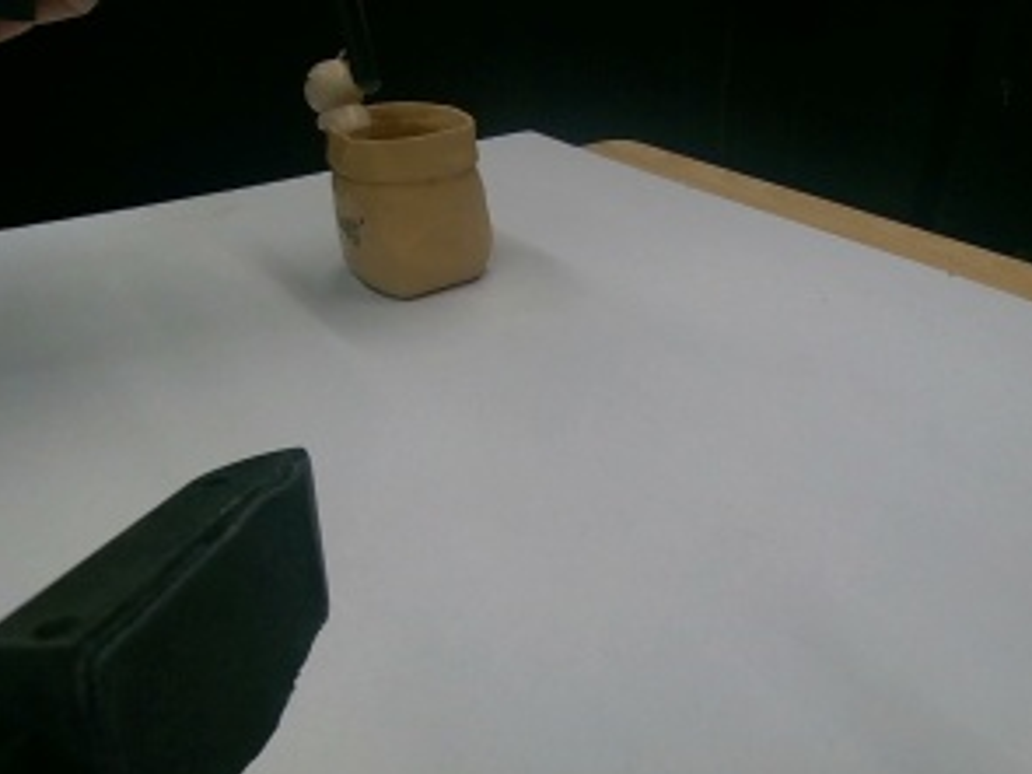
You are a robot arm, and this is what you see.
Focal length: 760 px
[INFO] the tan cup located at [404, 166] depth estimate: 34 cm
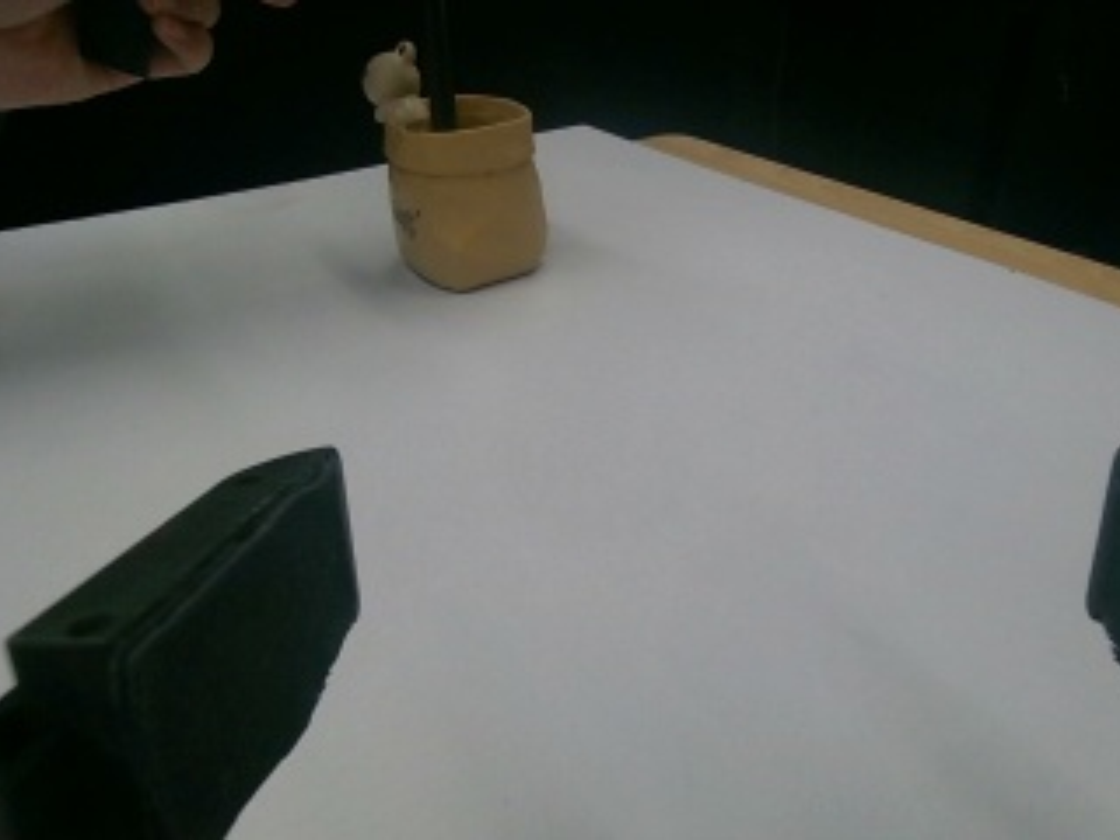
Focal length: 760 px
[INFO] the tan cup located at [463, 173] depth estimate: 35 cm
